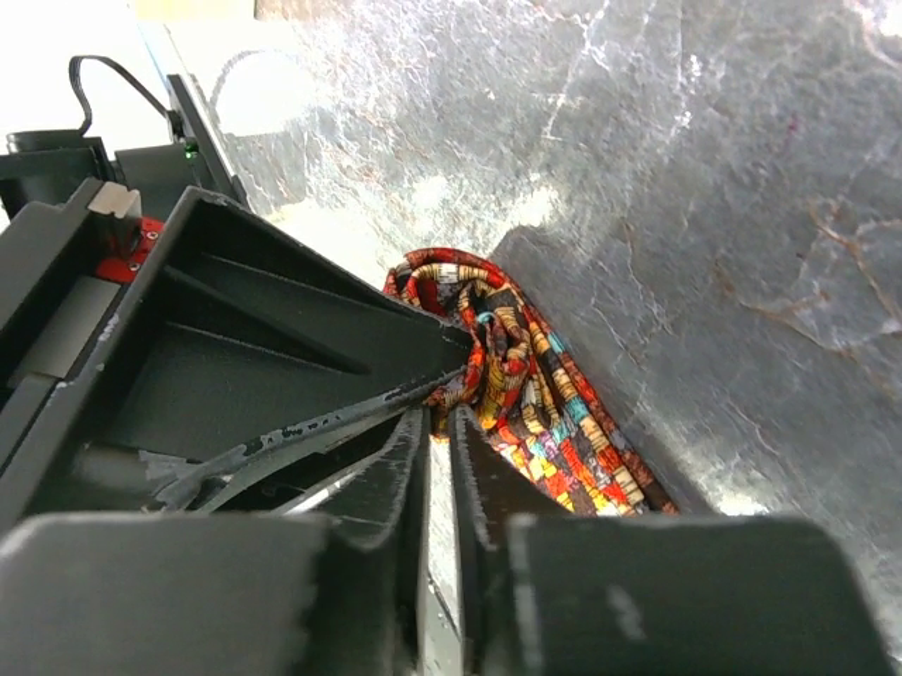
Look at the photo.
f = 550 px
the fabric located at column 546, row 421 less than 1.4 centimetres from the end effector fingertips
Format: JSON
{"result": false}
